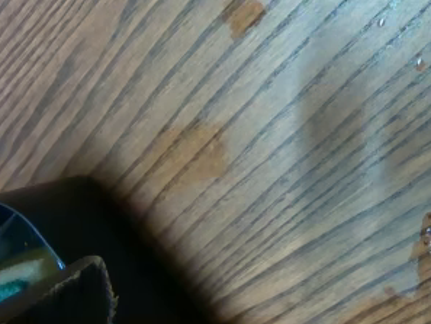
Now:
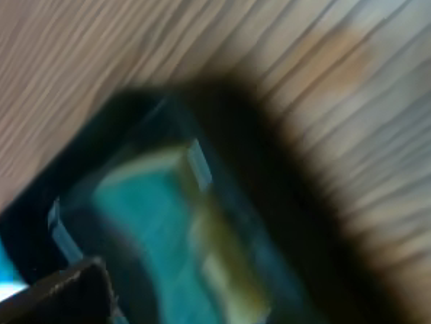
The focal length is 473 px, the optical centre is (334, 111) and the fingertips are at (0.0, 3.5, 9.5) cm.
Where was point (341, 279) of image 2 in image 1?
out of view
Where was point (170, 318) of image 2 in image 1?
out of view
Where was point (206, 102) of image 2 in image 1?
[66, 203]
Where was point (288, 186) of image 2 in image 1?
[156, 280]
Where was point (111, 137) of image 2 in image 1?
out of view
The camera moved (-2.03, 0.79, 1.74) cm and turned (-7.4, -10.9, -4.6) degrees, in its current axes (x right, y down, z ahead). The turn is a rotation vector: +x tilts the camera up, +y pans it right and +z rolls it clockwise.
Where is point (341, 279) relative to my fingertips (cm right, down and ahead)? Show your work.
Same point in image 1: out of view, so can't triangulate
Depth ≈ 19.2 cm
Right of the camera = (x - centre x) * depth / focal length = (341 - 334) * 19.2 / 473 = 0.3 cm
Down from the camera = (y - centre y) * depth / focal length = (279 - 111) * 19.2 / 473 = 6.8 cm
From the fingertips = (right, down, depth) - fingertips = (0.3, 6.8, 19.2) - (0.0, 3.5, 9.5) = (0.3, 3.3, 9.7) cm
Between the fingers? no
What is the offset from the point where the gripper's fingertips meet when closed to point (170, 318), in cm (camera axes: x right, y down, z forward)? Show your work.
Same point in image 1: out of view, so can't triangulate
Depth ≈ 27.1 cm
Right of the camera ≈ -9.5 cm
Down from the camera ≈ 12.0 cm
From the fingertips = (right, down, depth) - fingertips = (-9.5, 12.0, 27.1) - (0.0, 3.5, 9.5) = (-9.5, 8.5, 17.6) cm
Between the fingers? no
